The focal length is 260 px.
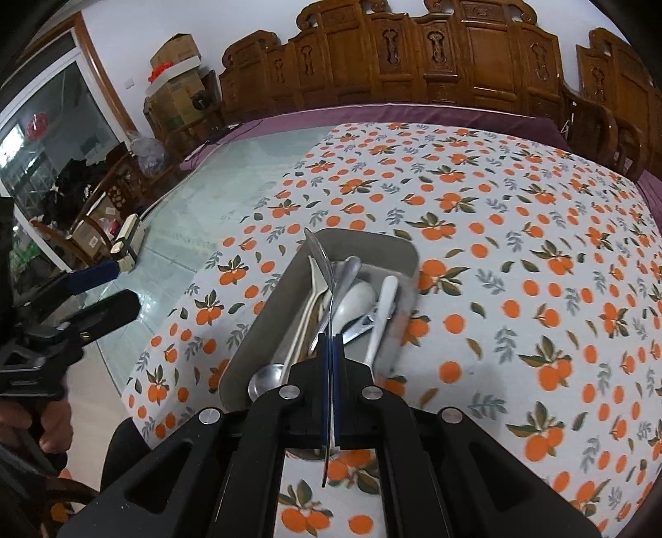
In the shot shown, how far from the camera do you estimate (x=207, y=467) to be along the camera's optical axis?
48 millimetres

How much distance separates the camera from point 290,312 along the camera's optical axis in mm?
269

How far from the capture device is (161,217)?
613 millimetres

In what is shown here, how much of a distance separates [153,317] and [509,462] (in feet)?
1.575

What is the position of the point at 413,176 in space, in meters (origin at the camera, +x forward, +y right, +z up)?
(0.381, 0.138, 0.169)

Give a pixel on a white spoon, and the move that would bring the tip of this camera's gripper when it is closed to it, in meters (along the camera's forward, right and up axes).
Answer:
[356, 300], offset (0.116, 0.025, 0.016)

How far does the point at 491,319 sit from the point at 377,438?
0.209 meters

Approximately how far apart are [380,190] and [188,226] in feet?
1.400

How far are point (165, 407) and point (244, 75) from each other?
187.5 cm

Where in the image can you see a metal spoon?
(321, 257)

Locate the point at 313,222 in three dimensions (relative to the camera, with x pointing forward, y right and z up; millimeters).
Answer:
(369, -23, 83)

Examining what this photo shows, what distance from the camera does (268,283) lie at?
32.4 centimetres

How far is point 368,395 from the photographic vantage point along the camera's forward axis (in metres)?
0.077

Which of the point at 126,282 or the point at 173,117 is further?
the point at 173,117

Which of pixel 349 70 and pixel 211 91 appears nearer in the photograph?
pixel 349 70

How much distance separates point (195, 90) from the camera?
1.310 meters

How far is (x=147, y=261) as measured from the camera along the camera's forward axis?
0.491 metres

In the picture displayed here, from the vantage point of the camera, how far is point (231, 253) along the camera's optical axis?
0.387 m
